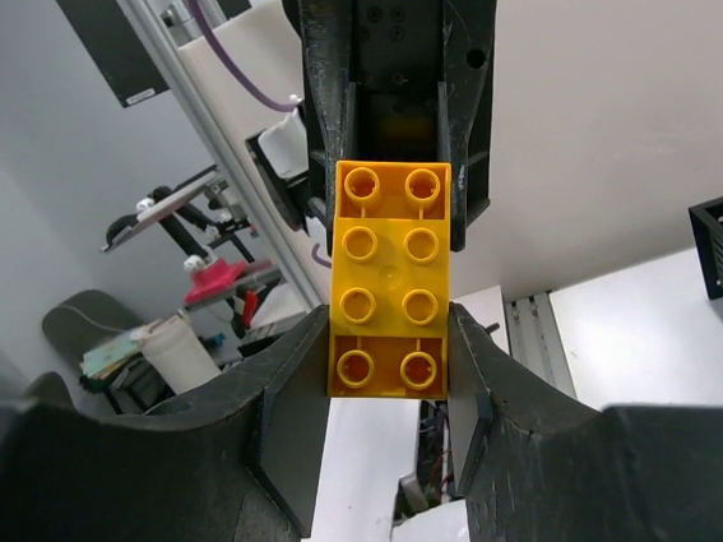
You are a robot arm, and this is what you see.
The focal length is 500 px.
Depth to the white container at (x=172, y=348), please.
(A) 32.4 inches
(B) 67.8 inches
(A) 32.4 inches
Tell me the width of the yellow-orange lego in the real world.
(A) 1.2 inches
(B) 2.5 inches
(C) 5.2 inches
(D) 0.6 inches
(A) 1.2 inches
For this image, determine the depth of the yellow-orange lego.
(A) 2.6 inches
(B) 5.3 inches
(B) 5.3 inches
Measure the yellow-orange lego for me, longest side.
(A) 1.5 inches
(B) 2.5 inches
(B) 2.5 inches
